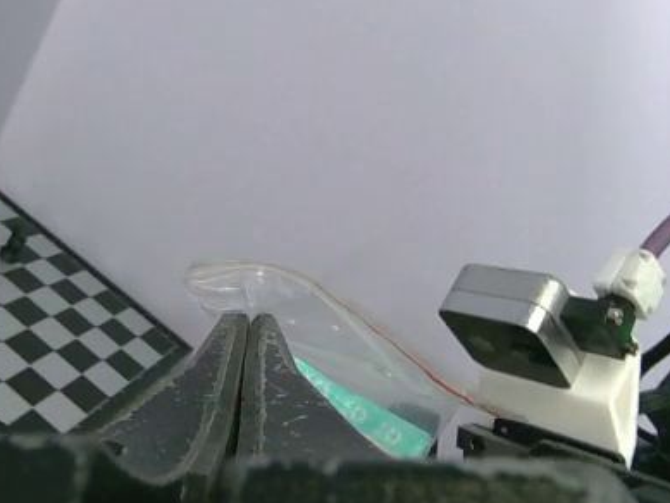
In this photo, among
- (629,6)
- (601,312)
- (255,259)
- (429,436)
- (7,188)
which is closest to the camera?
(601,312)

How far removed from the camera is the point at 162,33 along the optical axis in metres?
0.700

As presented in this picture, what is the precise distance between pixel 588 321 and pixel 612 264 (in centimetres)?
2.3

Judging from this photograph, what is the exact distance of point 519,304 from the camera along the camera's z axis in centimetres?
23.9

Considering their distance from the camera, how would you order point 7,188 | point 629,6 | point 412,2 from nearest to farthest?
point 629,6 → point 412,2 → point 7,188

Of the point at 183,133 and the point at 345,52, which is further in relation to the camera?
the point at 183,133

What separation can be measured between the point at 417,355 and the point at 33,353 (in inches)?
15.23

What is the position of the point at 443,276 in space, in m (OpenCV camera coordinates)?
(0.108, 0.025, 0.695)

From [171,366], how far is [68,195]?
0.795ft

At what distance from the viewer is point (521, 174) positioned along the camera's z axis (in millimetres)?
652

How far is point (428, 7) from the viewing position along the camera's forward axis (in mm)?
633

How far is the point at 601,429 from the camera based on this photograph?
0.790 feet

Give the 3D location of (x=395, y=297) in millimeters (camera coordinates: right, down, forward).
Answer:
(61, 48, 713)

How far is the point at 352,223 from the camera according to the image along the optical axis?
27.71 inches

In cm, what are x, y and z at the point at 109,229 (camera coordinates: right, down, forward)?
(-26.7, -2.5, 77.7)

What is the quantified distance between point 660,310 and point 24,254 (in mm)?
653

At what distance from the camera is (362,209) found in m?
0.697

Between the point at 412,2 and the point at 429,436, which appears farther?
the point at 412,2

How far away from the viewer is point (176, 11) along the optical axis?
2.266 feet

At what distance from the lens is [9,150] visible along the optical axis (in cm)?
78.3

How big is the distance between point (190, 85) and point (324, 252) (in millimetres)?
228

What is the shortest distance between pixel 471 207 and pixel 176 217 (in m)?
0.321
